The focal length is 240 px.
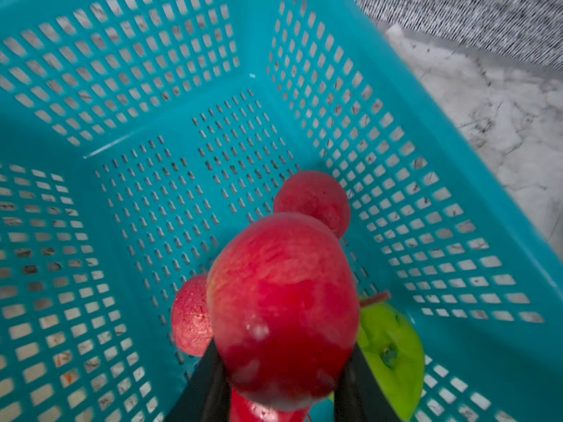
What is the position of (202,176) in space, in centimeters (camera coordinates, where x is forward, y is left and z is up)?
(22.5, 7.5, 3.1)

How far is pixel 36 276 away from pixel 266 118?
21.2 cm

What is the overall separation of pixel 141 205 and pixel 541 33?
0.436 m

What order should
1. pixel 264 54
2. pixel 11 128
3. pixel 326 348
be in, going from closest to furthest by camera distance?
pixel 326 348 → pixel 11 128 → pixel 264 54

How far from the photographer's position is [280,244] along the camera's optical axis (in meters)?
0.071

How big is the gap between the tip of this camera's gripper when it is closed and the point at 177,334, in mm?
97

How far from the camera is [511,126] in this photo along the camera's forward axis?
0.263 m

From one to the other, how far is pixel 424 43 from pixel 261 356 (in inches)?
14.25

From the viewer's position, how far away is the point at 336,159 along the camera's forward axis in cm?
21.2

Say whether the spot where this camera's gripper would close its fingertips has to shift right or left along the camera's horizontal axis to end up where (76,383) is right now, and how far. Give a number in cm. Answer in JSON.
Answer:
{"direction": "left", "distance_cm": 12.1}

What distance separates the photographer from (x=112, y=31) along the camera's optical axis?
0.170 m

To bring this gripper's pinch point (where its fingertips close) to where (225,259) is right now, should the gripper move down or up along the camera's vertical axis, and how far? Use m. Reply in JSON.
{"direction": "up", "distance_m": 0.035}

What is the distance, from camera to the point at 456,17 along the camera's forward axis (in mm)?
253

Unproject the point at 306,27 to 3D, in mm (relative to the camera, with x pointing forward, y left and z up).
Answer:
(178, -19, 130)

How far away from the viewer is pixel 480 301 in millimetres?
156

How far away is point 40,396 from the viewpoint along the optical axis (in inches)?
5.11

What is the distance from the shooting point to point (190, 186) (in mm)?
222

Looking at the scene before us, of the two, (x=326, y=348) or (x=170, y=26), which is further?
(x=170, y=26)

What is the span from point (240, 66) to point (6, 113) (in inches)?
7.23

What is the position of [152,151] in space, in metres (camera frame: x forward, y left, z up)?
(0.227, 0.124, 0.054)

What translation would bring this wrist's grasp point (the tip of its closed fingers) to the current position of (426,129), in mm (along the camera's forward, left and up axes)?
(40, -84, 93)

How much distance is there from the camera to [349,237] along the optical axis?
0.221 metres

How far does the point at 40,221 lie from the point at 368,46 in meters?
0.251

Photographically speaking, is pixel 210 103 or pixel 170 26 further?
pixel 210 103

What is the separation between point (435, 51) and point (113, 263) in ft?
1.317

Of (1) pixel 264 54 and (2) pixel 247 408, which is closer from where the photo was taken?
(2) pixel 247 408

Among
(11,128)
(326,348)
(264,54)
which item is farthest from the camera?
(264,54)
